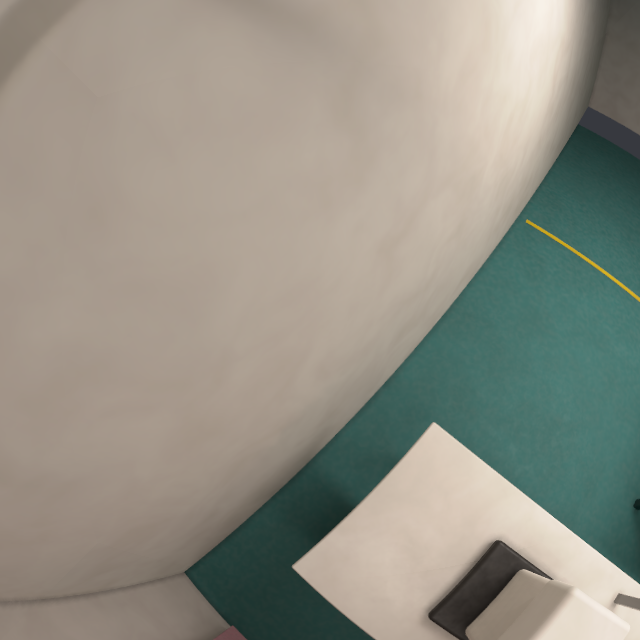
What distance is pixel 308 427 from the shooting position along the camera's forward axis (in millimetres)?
1599

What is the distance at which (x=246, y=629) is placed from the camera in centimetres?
149.0

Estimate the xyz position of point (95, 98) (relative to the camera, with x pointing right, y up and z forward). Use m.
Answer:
(-0.273, 0.269, 0.270)

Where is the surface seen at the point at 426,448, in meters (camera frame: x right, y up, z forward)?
(0.460, -0.555, 1.298)

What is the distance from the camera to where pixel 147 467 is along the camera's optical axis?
0.781 m

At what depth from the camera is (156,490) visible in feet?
2.896

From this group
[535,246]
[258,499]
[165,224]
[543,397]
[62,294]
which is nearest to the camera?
[62,294]

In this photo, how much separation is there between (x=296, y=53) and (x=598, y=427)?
110.91 inches

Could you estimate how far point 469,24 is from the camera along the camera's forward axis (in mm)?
627

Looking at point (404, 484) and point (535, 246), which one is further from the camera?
point (535, 246)

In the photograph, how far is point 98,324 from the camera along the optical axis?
46.3cm

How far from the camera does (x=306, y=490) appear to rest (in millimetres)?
1979

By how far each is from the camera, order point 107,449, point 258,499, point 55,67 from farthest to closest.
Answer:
1. point 258,499
2. point 107,449
3. point 55,67

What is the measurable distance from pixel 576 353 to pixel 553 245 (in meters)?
1.165

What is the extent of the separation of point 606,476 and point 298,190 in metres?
2.729

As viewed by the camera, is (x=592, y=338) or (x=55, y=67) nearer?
(x=55, y=67)

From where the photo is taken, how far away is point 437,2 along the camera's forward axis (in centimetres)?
50.5

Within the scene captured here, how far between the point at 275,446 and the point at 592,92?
8124 millimetres

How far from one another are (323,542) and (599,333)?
105.99 inches

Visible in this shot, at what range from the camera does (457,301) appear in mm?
2502

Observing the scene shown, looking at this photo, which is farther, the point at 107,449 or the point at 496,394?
the point at 496,394

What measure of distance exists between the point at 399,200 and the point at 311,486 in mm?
1825

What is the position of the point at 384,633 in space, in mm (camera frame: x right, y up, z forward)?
(267, -1295, 902)
